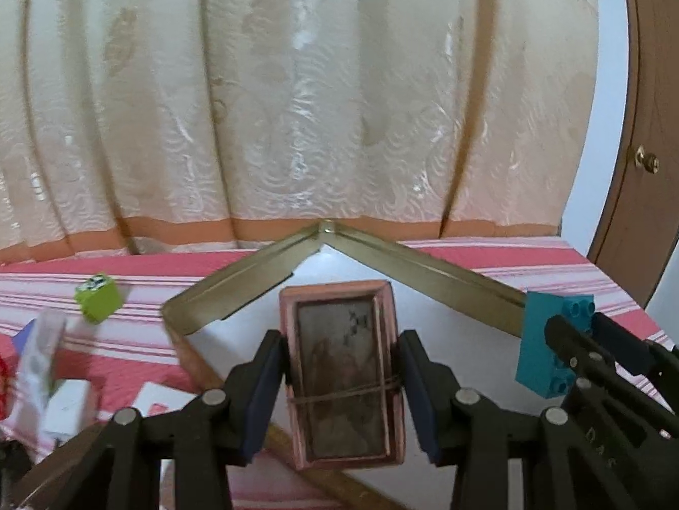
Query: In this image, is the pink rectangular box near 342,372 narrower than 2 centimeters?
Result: No
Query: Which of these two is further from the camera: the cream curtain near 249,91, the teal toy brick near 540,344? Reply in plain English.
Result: Measured from the camera, the farther of the cream curtain near 249,91 and the teal toy brick near 540,344 is the cream curtain.
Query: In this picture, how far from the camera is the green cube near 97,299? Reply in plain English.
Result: By my estimate, the green cube near 97,299 is 22.6 centimeters from the camera.
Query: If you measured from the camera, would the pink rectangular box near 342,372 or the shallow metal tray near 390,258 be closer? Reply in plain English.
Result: The pink rectangular box near 342,372 and the shallow metal tray near 390,258 differ in depth, and the closer of them is the pink rectangular box.
